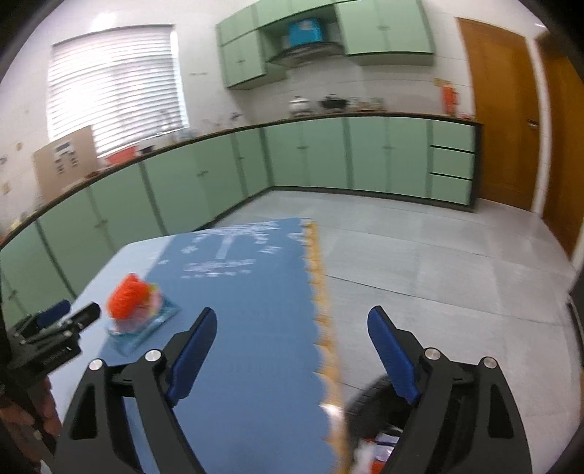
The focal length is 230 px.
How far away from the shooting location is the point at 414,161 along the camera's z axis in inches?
61.44

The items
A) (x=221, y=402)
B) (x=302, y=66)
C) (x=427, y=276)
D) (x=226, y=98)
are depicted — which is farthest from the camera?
(x=226, y=98)

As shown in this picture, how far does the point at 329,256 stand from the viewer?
1262 mm

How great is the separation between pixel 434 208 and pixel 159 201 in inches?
86.76

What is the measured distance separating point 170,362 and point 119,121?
2.314 meters

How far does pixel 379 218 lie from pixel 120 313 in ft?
5.390

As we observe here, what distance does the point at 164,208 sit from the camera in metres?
1.488

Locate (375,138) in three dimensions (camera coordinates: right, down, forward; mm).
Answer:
(707, -935, 1646)

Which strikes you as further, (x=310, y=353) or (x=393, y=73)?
(x=393, y=73)

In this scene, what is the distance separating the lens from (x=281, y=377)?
198mm

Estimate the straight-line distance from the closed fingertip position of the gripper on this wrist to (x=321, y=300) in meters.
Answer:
0.176

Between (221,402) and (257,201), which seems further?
(257,201)

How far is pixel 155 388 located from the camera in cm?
5.0

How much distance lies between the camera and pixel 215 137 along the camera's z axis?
172.2 centimetres

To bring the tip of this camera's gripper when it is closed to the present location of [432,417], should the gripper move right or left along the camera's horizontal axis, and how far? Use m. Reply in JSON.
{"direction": "right", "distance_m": 0.038}

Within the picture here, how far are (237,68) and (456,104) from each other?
2350mm

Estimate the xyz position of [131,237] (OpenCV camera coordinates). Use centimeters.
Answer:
(-114.7, -7.8, 129.5)

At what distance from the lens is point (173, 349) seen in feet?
0.239

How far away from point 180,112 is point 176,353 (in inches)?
101.36

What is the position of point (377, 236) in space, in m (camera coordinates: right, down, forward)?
(0.548, -0.077, 1.370)

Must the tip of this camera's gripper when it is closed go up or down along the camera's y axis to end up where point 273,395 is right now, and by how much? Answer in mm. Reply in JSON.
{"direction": "down", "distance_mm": 104}

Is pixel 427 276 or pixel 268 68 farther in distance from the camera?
pixel 268 68

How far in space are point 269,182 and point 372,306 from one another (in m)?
1.973

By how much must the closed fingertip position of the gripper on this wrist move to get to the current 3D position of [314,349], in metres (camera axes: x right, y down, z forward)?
(0.022, 0.073, 0.096)

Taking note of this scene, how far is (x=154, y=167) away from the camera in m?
1.331

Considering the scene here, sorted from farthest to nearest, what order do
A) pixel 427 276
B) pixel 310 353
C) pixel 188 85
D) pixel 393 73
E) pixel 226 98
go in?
pixel 226 98, pixel 188 85, pixel 393 73, pixel 427 276, pixel 310 353

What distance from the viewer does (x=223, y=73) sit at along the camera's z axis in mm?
2076
